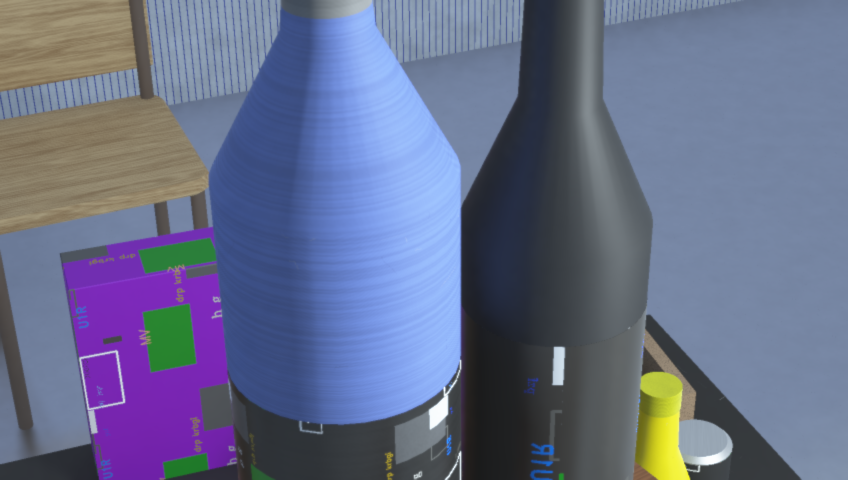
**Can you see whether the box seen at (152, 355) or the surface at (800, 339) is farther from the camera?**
the surface at (800, 339)

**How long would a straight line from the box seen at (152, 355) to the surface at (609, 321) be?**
71.5 centimeters

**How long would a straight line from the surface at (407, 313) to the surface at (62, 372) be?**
256.6 centimeters

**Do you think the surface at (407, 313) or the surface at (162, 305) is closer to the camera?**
the surface at (407, 313)

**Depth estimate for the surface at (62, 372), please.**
294.4 centimeters

